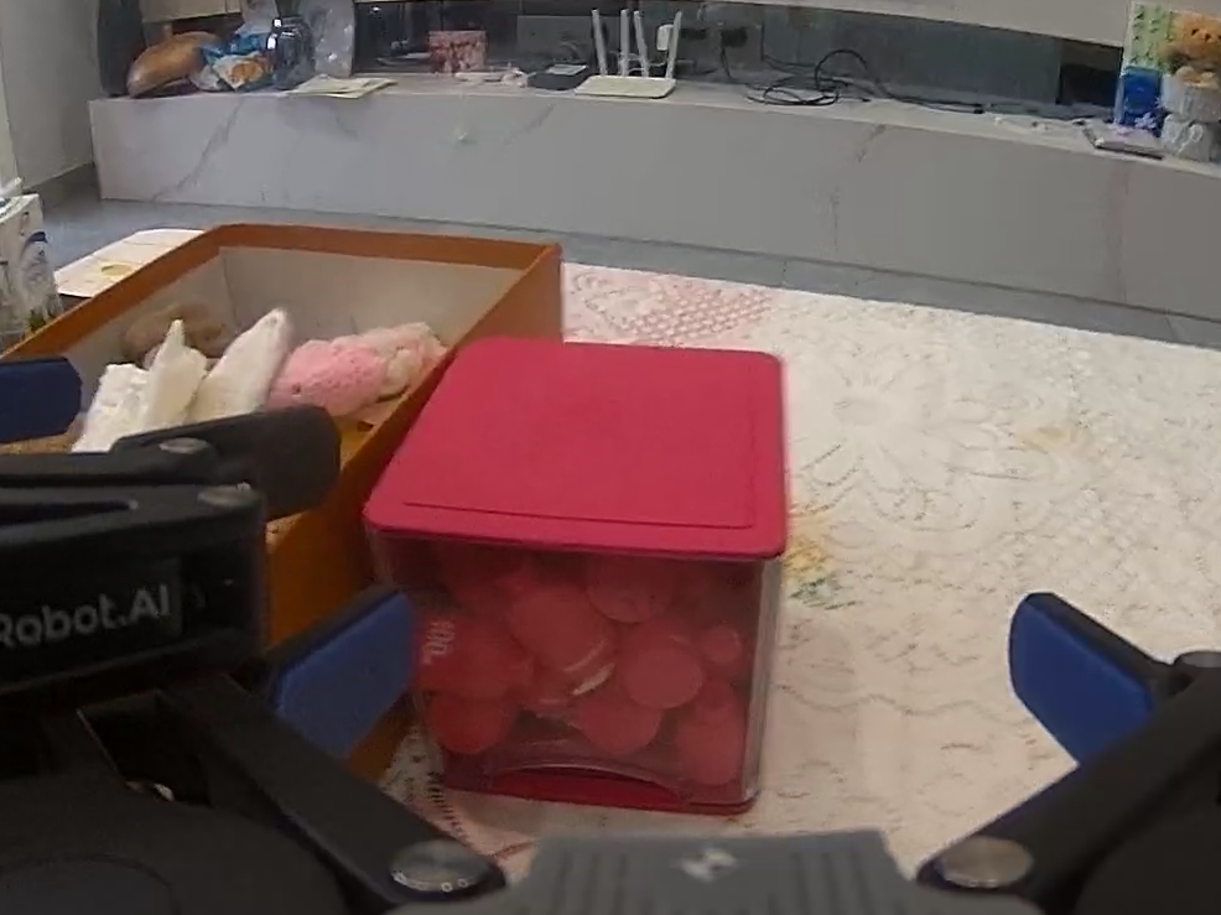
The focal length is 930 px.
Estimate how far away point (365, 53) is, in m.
2.252
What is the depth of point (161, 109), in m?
2.172
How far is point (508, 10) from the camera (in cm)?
211.4
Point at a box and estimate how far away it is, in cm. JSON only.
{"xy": [580, 518], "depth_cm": 23.8}
